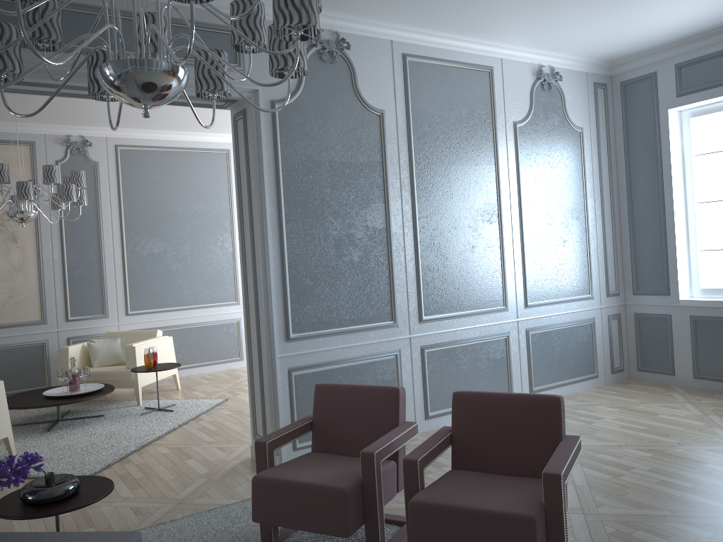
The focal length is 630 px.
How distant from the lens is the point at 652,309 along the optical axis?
17.3 ft

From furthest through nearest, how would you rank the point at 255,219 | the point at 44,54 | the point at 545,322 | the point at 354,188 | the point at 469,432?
1. the point at 545,322
2. the point at 354,188
3. the point at 255,219
4. the point at 469,432
5. the point at 44,54

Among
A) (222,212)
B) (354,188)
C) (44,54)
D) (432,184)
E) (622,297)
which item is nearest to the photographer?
(44,54)

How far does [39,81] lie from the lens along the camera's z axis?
3.10 metres

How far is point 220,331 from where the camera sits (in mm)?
7280

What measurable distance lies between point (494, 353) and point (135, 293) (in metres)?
4.06

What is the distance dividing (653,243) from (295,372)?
3306mm

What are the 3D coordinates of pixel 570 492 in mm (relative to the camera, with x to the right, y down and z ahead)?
(1025, 1140, 3064)

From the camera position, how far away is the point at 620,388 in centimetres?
516

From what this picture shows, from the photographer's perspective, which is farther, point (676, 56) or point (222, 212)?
point (222, 212)

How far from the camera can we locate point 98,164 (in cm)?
661

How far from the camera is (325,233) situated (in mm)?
3894

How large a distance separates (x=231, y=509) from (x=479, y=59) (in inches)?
137

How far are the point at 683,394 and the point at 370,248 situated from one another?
2768mm

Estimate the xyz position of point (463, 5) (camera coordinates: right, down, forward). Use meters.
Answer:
(0.64, -1.59, 3.91)

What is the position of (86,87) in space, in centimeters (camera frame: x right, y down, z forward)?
(-143, -89, 325)

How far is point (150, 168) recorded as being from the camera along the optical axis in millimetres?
6902

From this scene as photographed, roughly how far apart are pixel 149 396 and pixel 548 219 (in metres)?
4.04

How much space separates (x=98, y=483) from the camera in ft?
8.07

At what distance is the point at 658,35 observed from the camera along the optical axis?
15.5 ft

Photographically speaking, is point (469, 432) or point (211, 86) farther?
point (469, 432)

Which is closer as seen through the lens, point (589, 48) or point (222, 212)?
point (589, 48)

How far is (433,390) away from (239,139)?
2.12 meters
